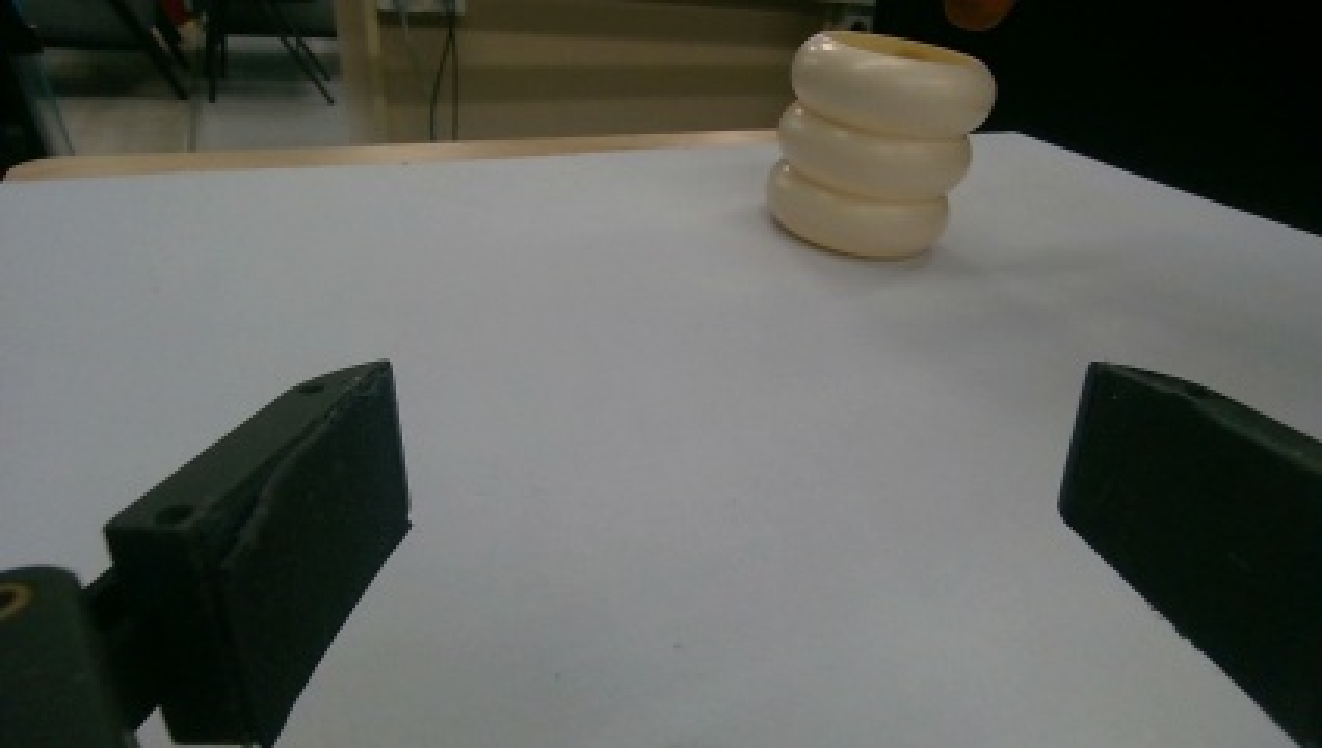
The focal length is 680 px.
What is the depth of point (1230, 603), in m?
0.072
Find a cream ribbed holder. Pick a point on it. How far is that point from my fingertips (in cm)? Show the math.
Where the fingertips would meet: at (721, 386), depth: about 11.2 cm
Cream ribbed holder: at (896, 95), depth: about 32.0 cm
Ahead = object depth - fingertip depth = 32.0 - 11.2 = 20.8 cm
Right of the fingertips: about 10.2 cm
Down from the fingertips: about -13.5 cm
Straight-line distance = sqrt(ahead^2 + right^2 + down^2) = sqrt(20.8^2 + 10.2^2 + (-13.5)^2) = 26.8 cm
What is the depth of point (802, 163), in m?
0.356
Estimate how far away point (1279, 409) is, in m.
0.294
